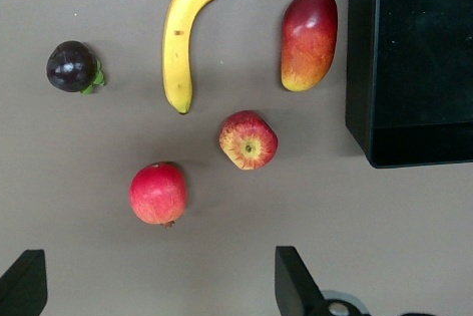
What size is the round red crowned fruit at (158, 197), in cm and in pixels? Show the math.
True size ≈ 7.8 cm
Edge pixels: (158, 163), (158, 224)
Apparent size = 224 - 163 = 61 px
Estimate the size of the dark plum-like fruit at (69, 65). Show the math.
True size ≈ 5.8 cm
Edge pixels: (51, 54), (93, 80)
Apparent size = √((93 - 51)² + (80 - 54)²) = 49 px
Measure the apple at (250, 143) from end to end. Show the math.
True size ≈ 7.3 cm
Edge pixels: (226, 119), (268, 161)
Apparent size = √((268 - 226)² + (161 - 119)²) = 59 px
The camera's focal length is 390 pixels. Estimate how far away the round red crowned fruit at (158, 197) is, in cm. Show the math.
Distance = focal length × true size / apparent size = 390 × 7.8 / 61 = 49.9 cm
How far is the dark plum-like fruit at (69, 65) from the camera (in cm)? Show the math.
Distance = focal length × true size / apparent size = 390 × 5.8 / 49 = 46.2 cm
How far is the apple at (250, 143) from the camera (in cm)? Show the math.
Distance = focal length × true size / apparent size = 390 × 7.3 / 59 = 48.3 cm
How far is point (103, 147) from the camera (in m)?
0.540
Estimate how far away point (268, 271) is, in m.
0.592
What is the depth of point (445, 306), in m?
0.601
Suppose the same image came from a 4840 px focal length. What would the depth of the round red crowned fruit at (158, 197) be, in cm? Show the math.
Distance = focal length × true size / apparent size = 4840 × 7.8 / 61 = 618.9 cm
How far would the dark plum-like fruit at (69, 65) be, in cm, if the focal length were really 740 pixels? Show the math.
Distance = focal length × true size / apparent size = 740 × 5.8 / 49 = 87.6 cm
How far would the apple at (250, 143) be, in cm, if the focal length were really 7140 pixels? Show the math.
Distance = focal length × true size / apparent size = 7140 × 7.3 / 59 = 883.4 cm
